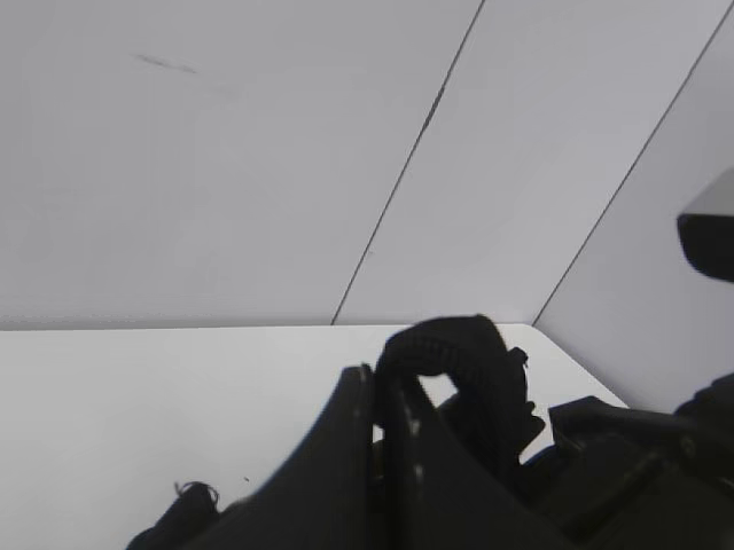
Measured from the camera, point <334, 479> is 0.076 m away.
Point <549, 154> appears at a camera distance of 0.672 m.
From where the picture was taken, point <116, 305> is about 0.499 m away.
